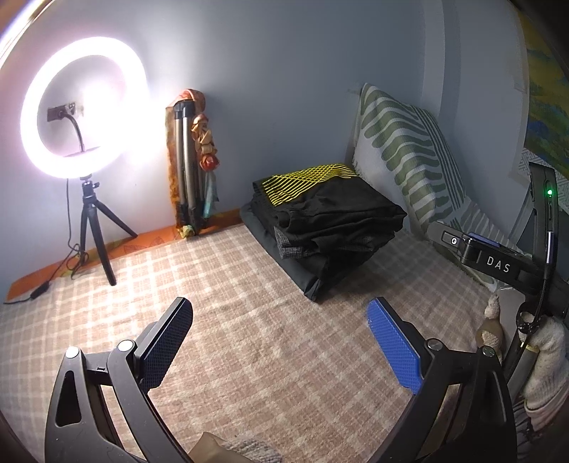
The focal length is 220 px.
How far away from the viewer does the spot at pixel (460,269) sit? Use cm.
It's about 43cm away.

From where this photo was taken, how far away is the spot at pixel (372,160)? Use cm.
Its depth is about 64cm.

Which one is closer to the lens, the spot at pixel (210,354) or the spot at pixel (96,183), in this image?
It's the spot at pixel (210,354).

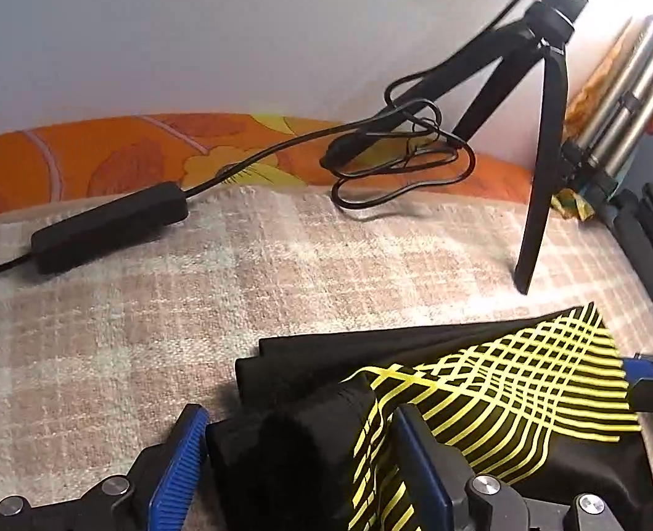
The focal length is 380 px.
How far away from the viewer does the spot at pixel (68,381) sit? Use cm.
It's about 10cm away.

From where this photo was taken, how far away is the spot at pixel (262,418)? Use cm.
Its depth is about 11cm.

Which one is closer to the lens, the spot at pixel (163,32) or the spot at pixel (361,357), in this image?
It's the spot at pixel (361,357).

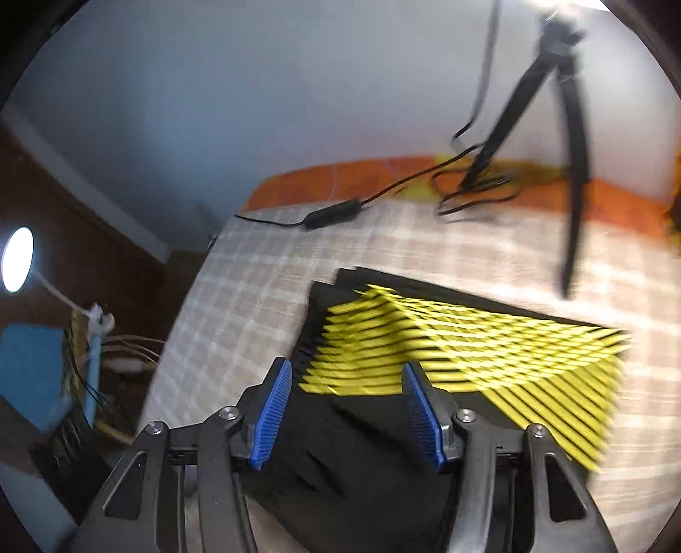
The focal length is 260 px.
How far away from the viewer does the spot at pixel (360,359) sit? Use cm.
It's about 19cm away.

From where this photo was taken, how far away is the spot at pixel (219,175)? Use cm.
Its depth is about 53cm.

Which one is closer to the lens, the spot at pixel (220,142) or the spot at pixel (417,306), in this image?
It's the spot at pixel (417,306).

